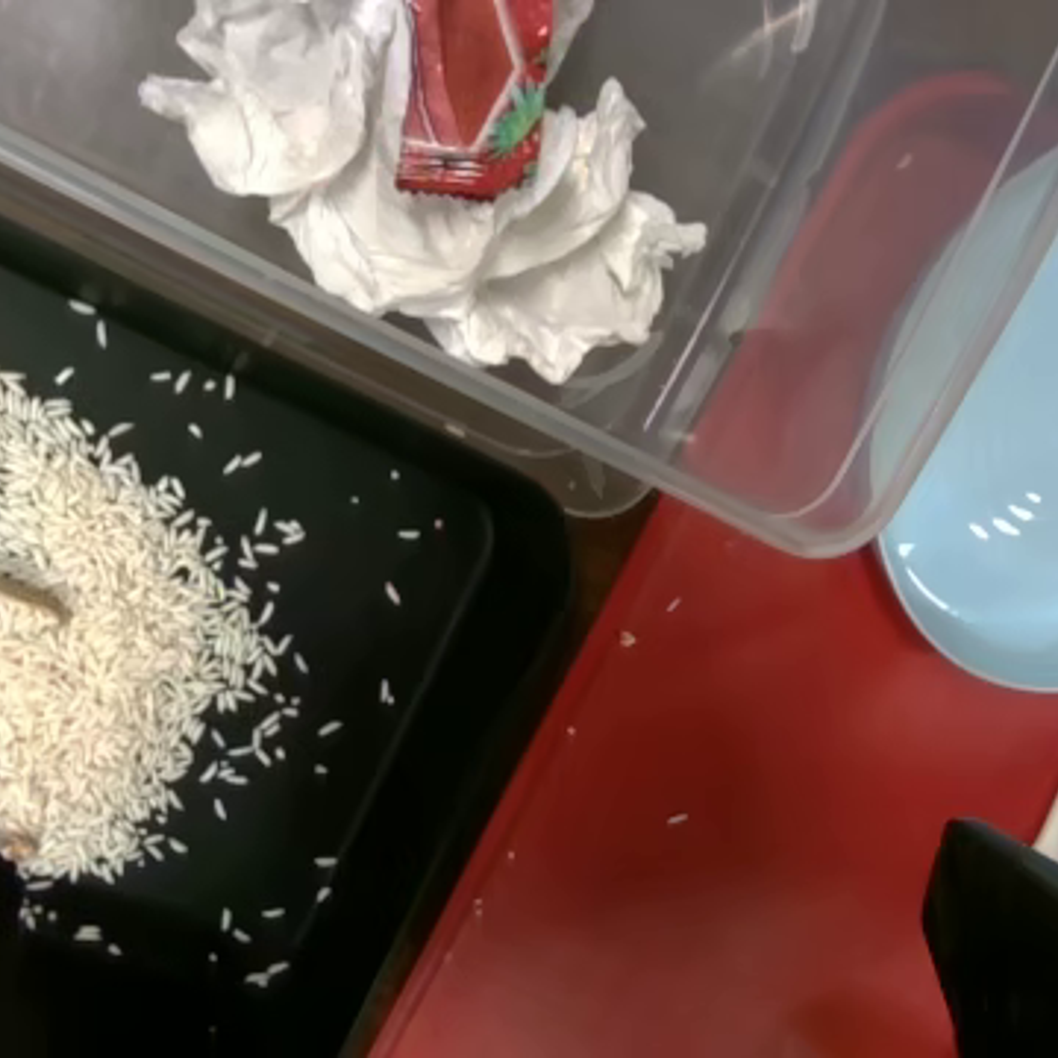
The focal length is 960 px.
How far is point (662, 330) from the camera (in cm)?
27.5
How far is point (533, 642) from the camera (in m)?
0.275
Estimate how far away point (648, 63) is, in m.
0.263
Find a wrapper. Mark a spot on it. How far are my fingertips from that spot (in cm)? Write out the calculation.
Where the fingertips would meet: at (463, 869), depth ≈ 9.5 cm
Wrapper: at (477, 86), depth ≈ 21.0 cm
Ahead = object depth − fingertip depth = 21.0 − 9.5 = 11.5 cm
Right of the fingertips ≈ 0.2 cm
Down from the fingertips ≈ -13.2 cm
Total distance = √(ahead² + right² + down²) = √(11.5² + 0.2² + (-13.2)²) = 17.5 cm
